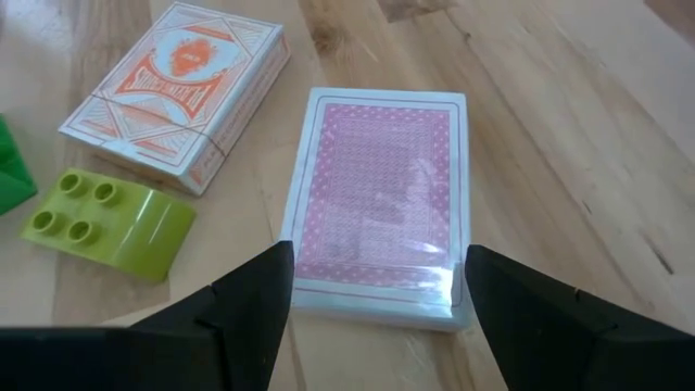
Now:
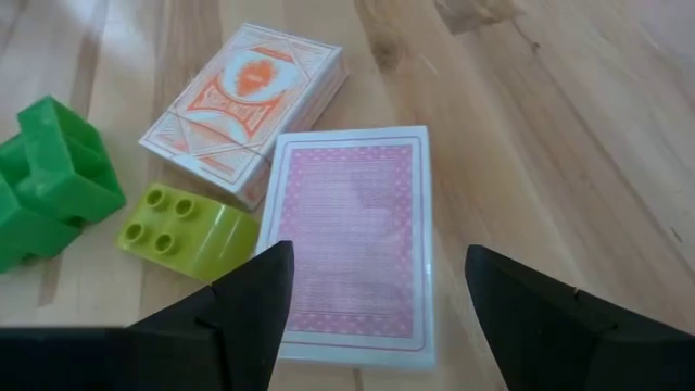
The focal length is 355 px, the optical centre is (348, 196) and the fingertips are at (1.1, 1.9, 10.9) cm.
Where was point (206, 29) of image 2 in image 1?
[136, 8]
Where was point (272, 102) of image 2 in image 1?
[212, 82]
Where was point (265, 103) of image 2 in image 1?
[205, 83]
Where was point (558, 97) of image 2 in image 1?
[487, 83]
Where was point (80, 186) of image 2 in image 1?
out of view
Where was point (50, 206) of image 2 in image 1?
out of view
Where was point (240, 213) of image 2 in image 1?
[171, 198]
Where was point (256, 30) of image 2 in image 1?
[189, 9]
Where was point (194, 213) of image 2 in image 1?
[117, 198]
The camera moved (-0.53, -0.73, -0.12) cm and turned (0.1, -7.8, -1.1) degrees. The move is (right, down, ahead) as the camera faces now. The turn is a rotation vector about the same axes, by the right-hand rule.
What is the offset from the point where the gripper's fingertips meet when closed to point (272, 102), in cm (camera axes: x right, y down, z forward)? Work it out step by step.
In image 1: (212, 82)
Lens distortion: small
Without the rotation = (212, 82) rotated by (-0.1, 7.8, 1.1) degrees = (267, 85)
Shift in y = 85 - 102 = -17 px
Pixels from centre = 85 - 196 = -111 px
Depth = (focal length · move down - pixels from centre · move ahead) / shift = (355 · (-0.73) - (-111) · (-0.12)) / (-17) = (-259.15 - 13.32) / (-17) = -272.47 / (-17) = 16.0 cm
Right of the camera = (x - centre x) · depth / focal length = (272 - 348) · 16.0 / 355 = -3.4 cm
Down from the camera = (y - centre y) · depth / focal length = (102 - 196) · 16.0 / 355 = -4.2 cm
Offset = (right, down, depth) - fingertips = (-3.4, -4.2, 16.0) - (1.1, 1.9, 10.9) = (-4.5, -6.1, 5.1) cm
Between the fingers? no
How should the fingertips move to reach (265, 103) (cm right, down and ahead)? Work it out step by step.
In image 1: (205, 83)
Lens distortion: small
Without the rotation = (205, 83) rotated by (-0.1, 7.8, 1.1) degrees = (261, 86)
Shift in y = 86 - 103 = -17 px
Pixels from centre = 86 - 196 = -110 px
Depth = (focal length · move down - pixels from centre · move ahead) / shift = (355 · (-0.73) - (-110) · (-0.12)) / (-17) = (-259.15 - 13.2) / (-17) = -272.35 / (-17) = 16.0 cm
Right of the camera = (x - centre x) · depth / focal length = (265 - 348) · 16.0 / 355 = -3.7 cm
Down from the camera = (y - centre y) · depth / focal length = (103 - 196) · 16.0 / 355 = -4.2 cm
Offset = (right, down, depth) - fingertips = (-3.7, -4.2, 16.0) - (1.1, 1.9, 10.9) = (-4.8, -6.1, 5.1) cm
Between the fingers? no
